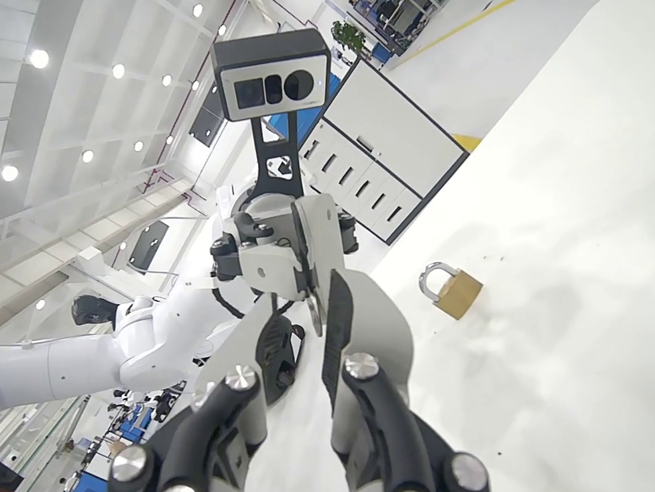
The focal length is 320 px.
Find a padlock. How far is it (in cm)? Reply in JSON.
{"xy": [451, 290], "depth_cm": 32.0}
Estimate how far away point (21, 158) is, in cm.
367.1
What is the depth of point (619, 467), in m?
0.157
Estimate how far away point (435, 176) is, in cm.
182.4
